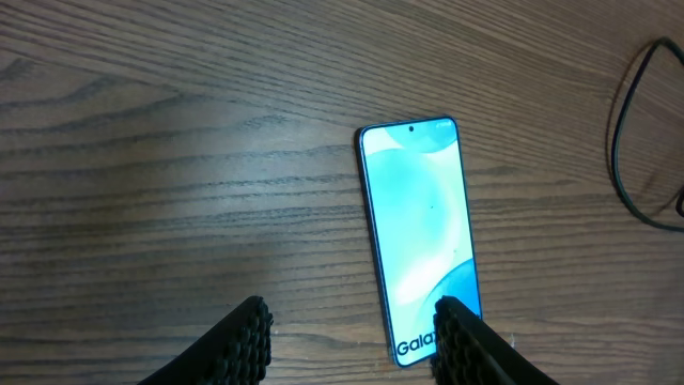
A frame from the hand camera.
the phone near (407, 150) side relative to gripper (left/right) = right
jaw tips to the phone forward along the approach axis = 5.6 inches
